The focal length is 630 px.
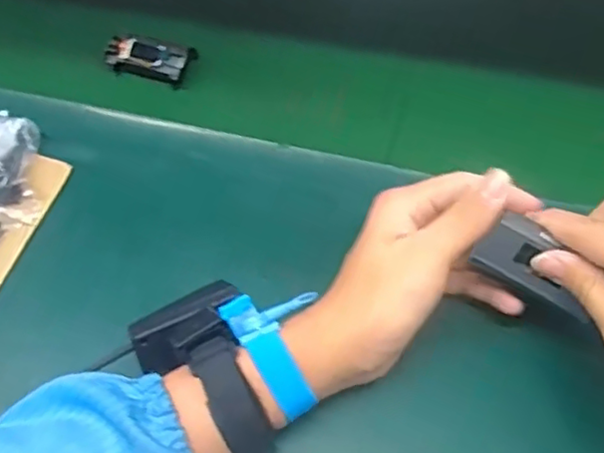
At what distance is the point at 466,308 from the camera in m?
0.420

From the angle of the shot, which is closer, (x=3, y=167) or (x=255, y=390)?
(x=255, y=390)

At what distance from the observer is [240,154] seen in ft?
1.571

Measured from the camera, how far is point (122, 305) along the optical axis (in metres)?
0.443

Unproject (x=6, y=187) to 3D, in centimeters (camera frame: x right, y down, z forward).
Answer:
(-21.6, -2.9, 44.9)

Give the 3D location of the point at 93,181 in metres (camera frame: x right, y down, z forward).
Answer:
(-0.159, -0.034, 0.472)

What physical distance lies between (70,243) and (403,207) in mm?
243

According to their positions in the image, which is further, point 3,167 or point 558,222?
point 3,167

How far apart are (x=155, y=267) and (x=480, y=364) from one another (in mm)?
233

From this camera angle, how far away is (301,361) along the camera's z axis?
34.6 cm

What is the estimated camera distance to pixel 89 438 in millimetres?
315

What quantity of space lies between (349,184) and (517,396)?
0.181m

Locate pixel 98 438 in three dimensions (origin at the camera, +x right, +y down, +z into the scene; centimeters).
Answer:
(-10.4, 10.7, 31.6)

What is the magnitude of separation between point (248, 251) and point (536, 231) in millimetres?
196

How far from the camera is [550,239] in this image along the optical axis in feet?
1.190

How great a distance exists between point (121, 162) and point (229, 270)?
0.390ft

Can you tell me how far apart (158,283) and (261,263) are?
0.076 metres

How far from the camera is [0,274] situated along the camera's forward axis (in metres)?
0.433

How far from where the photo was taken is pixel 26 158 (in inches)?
18.33

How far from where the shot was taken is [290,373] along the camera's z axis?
34.7 cm
